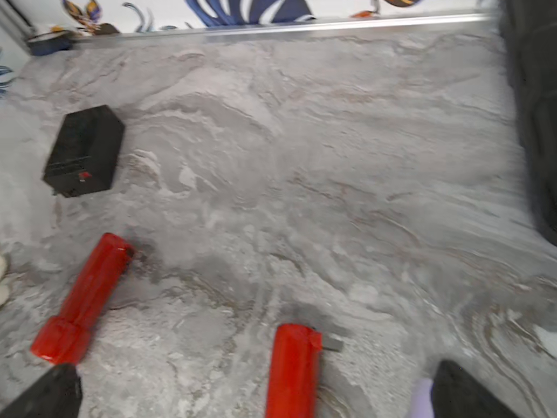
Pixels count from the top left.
Prompt: How far forward must the end effector still travel before its fingertips come level with the black box at (84, 153), in centimeters?
Response: 34.1 cm

Prompt: How far must the arm move sideways so the gripper is aligned with the black box at (84, 153), in centimeters?
Response: left by 21.3 cm

